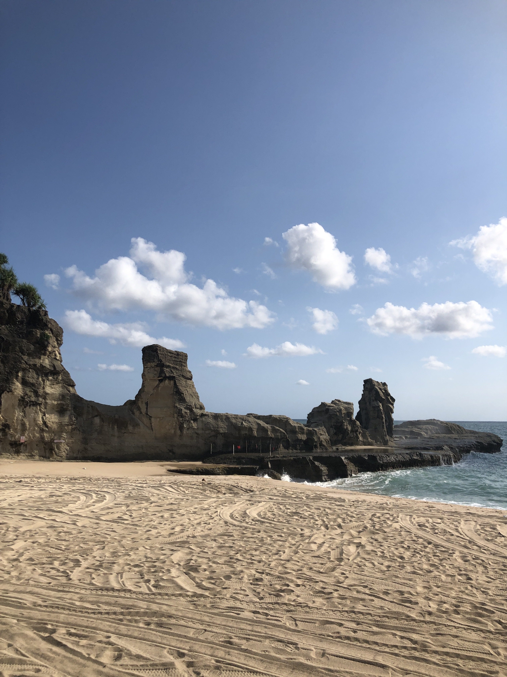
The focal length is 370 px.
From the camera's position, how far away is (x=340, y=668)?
3.28m

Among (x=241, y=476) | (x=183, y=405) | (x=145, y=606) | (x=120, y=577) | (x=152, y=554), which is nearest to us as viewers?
(x=145, y=606)

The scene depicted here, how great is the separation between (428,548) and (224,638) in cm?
463

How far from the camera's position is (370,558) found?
233 inches

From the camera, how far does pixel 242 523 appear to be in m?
7.88

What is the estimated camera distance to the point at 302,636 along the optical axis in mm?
3736

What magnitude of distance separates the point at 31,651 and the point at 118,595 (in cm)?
122

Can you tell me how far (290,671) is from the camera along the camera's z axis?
3.22 m

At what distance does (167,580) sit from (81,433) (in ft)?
57.1

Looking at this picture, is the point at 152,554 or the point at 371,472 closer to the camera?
the point at 152,554

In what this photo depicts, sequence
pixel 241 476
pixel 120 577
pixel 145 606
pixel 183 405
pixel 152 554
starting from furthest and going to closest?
pixel 183 405 → pixel 241 476 → pixel 152 554 → pixel 120 577 → pixel 145 606

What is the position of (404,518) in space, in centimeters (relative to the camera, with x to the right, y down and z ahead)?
(360, 429, 882)

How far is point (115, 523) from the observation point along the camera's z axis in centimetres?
750

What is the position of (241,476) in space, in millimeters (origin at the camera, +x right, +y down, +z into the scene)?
(-563, 6553, 17562)

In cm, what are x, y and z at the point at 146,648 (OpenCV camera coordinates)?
(-100, 288, 344)

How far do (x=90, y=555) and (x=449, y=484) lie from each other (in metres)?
20.9

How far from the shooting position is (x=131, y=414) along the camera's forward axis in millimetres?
21578

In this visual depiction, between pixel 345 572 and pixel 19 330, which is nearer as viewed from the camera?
pixel 345 572

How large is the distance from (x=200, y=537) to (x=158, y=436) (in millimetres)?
15898

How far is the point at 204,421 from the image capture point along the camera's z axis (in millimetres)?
23109

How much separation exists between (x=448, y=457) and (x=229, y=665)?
3553cm

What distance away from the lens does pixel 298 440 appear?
90.2 ft
